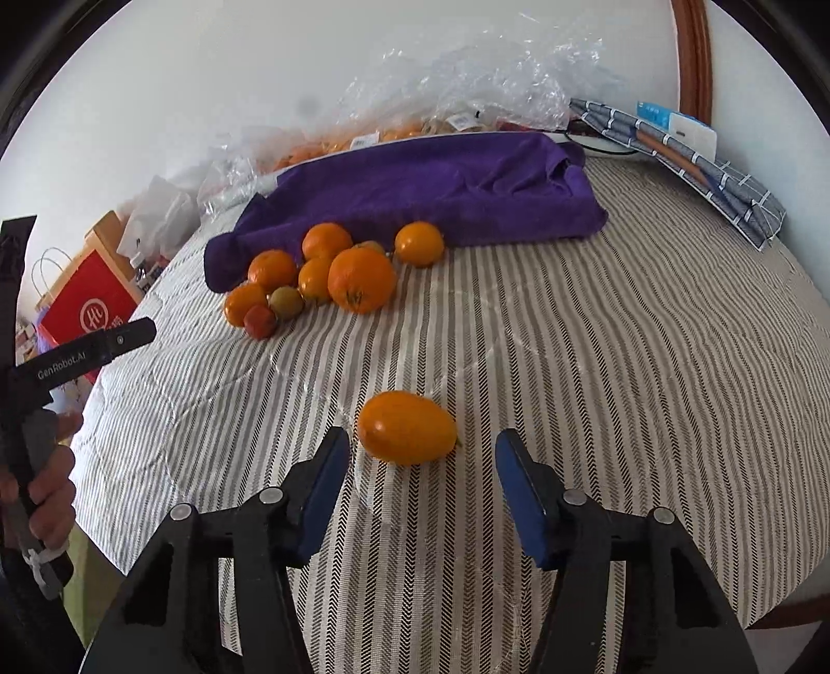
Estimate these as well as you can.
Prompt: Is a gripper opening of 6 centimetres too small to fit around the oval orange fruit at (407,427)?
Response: no

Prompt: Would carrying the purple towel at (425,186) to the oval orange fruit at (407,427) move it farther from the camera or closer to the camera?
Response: closer

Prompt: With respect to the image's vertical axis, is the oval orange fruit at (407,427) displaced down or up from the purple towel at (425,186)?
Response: down

